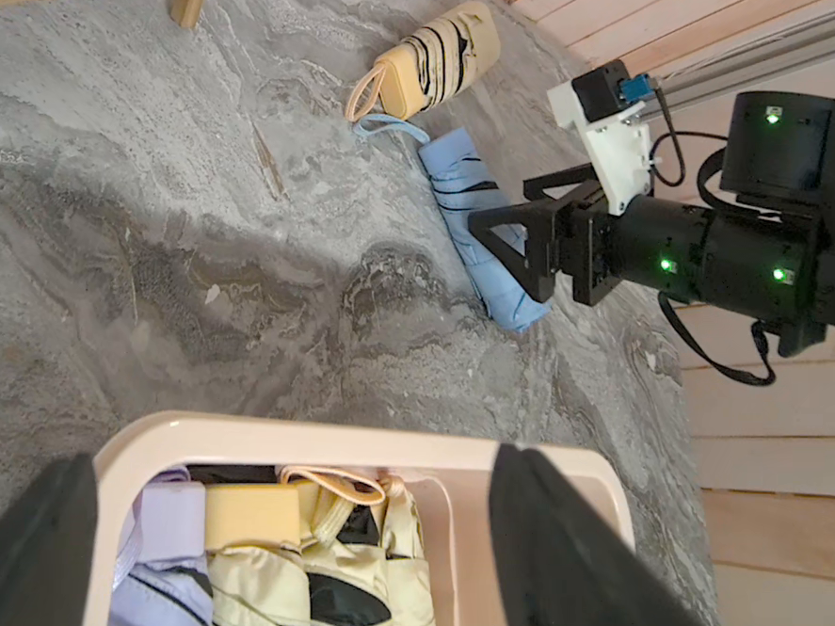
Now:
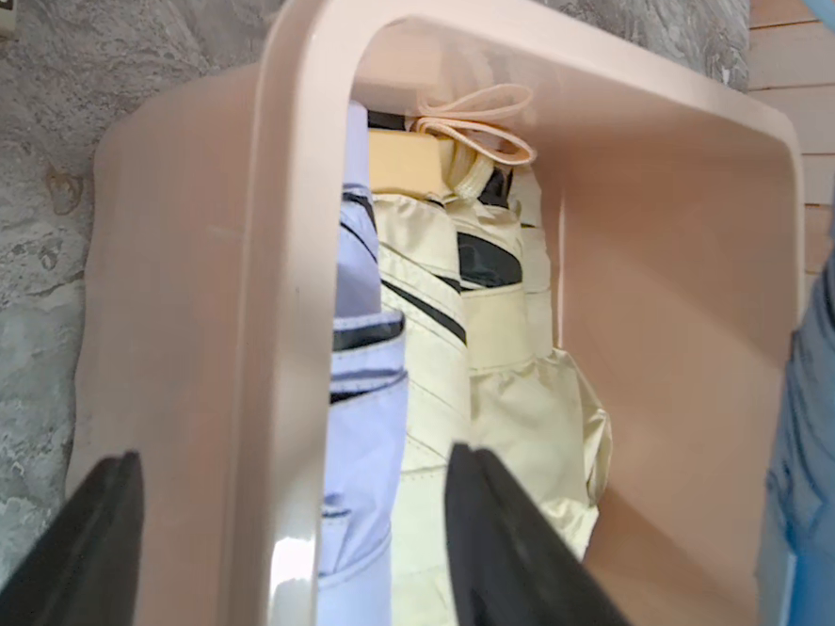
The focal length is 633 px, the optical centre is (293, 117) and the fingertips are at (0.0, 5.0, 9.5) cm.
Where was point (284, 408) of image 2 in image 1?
out of view
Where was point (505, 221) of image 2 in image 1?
[366, 560]
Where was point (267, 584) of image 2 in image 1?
out of view
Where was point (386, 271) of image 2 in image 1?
[235, 625]
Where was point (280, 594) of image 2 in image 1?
out of view
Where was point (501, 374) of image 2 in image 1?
out of view
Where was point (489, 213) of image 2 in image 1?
[349, 552]
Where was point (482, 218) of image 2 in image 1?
[341, 559]
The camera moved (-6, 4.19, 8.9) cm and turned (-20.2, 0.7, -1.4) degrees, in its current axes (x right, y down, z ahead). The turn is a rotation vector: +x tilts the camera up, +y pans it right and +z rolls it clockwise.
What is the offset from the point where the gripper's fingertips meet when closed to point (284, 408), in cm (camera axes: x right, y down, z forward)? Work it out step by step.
Match in image 1: out of view, so can't triangulate
Depth by eye ≈ 10.1 cm
Right of the camera ≈ -0.1 cm
Down from the camera ≈ 4.3 cm
Offset = (right, down, depth) − fingertips = (-0.1, 4.3, 10.1) − (0.0, 5.0, 9.5) = (-0.1, -0.7, 0.6) cm
Is that point where the fingertips would close? maybe
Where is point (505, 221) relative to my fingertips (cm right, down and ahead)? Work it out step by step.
Match in image 1: (366, 560)
Lens distortion: small
Corrected for the turn = (366, 560) rotated by (20.2, -0.7, 1.4) degrees = (341, 285)
Disparity in x = 341 − 505 = -164 px
Pixels from centre = 341 − 293 = 48 px
Depth = (focal length × move right − pixels from centre × move ahead) / disparity = (633 × (-6) − 48 × 8.9) / (-164) = (-3798 − 427.2) / (-164) = -4225.2 / (-164) = 25.8 cm
Right of the camera ≈ 8.6 cm
Down from the camera ≈ 4.0 cm
Offset = (right, down, depth) − fingertips = (8.6, 4.0, 25.8) − (0.0, 5.0, 9.5) = (8.6, -1.0, 16.3) cm
Is that point where the fingertips would close? no
